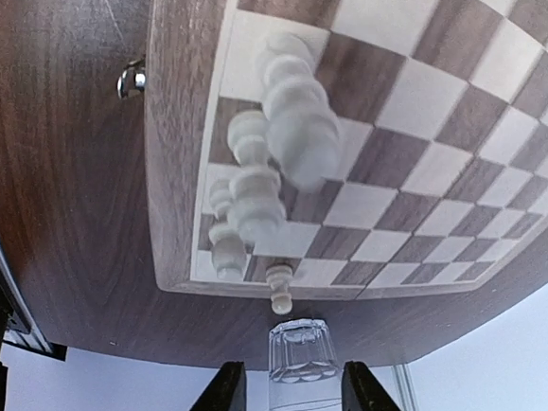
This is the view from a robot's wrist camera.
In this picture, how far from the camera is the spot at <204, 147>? It's roughly 4.7 inches from the lens.
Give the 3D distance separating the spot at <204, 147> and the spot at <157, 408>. Estimated: 18.6 inches.
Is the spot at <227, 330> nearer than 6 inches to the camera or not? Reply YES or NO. NO.
